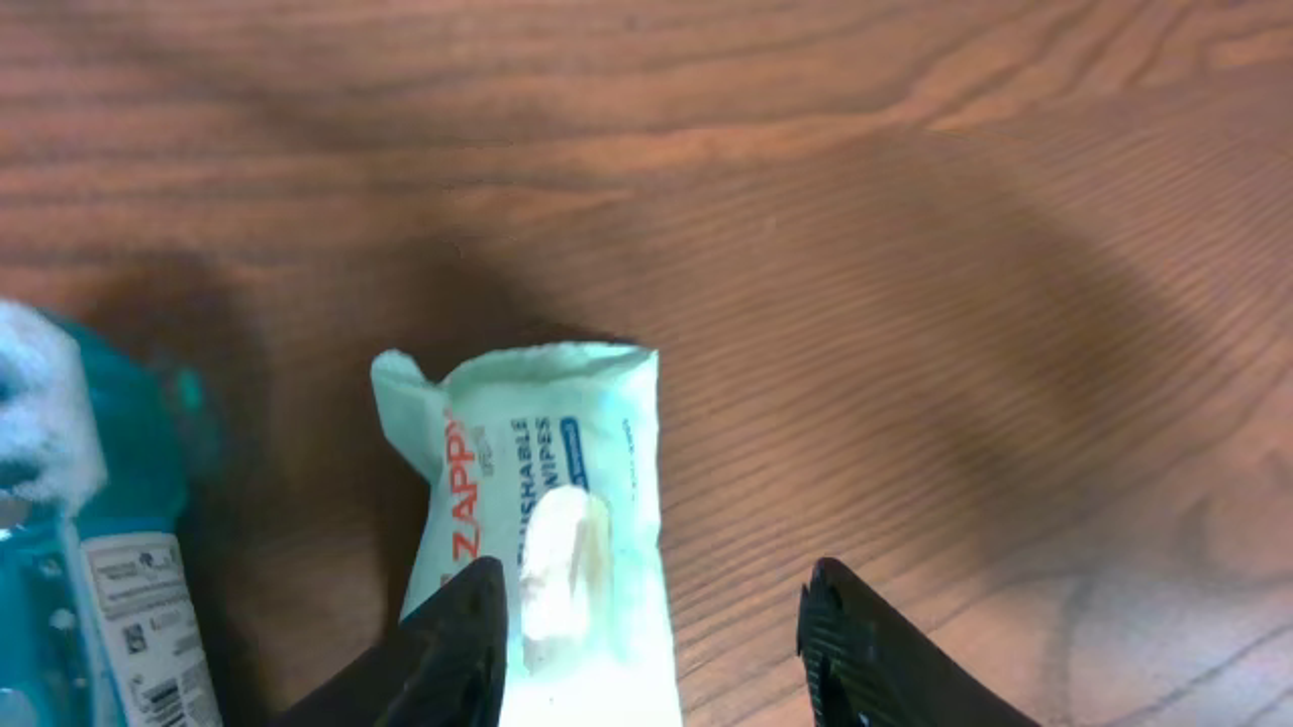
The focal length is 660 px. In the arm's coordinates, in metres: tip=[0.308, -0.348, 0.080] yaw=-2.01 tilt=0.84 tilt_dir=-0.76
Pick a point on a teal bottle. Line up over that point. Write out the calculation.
Teal bottle: pixel (112, 586)
Going straight down, the gripper lands at: (576, 593)
Error right in the picture ≈ -0.076 m
Error up in the picture ≈ 0.001 m
Picture right, in the arm's axes = (cos(yaw), sin(yaw)) = (cos(-2.01), sin(-2.01)) = (-0.425, -0.905)
Picture up, in the arm's axes = (-sin(yaw), cos(yaw)) = (0.905, -0.425)
Move = error right × picture right + error up × picture up = -0.076 × (-0.425, -0.905) + 0.001 × (0.905, -0.425) = (0.033, 0.068) m
New position = tip + move = (0.308, -0.348) + (0.033, 0.068) = (0.341, -0.280) m
Distance to move = √(0.033² + 0.068²) = 0.076 m
Lined up before the move (within 0.02 m)? 0.076 ≥ 0.02, so no
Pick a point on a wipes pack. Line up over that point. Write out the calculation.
Wipes pack: pixel (540, 475)
Going straight down, the gripper lands at: (576, 593)
Error right in the picture ≈ -0.008 m
Error up in the picture ≈ 0.025 m
Picture right, in the arm's axes = (cos(yaw), sin(yaw)) = (cos(-2.01), sin(-2.01)) = (-0.425, -0.905)
Picture up, in the arm's axes = (-sin(yaw), cos(yaw)) = (0.905, -0.425)
Move = error right × picture right + error up × picture up = -0.008 × (-0.425, -0.905) + 0.025 × (0.905, -0.425) = (0.026, -0.003) m
New position = tip + move = (0.308, -0.348) + (0.026, -0.003) = (0.334, -0.351) m
Distance to move = √(0.026² + (-0.003)²) = 0.026 m
Lined up before the move (within 0.02 m)? 0.026 ≥ 0.02, so no
